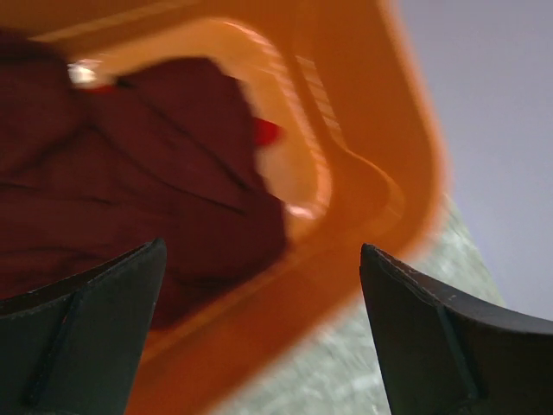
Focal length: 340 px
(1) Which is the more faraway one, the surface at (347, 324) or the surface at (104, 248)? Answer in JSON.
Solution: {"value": "surface at (347, 324)"}
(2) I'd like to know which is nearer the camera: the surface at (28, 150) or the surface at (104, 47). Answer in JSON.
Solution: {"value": "surface at (28, 150)"}
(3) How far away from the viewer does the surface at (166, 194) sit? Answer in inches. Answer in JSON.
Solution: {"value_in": 11}
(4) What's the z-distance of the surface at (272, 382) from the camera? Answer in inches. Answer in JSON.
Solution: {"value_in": 15}
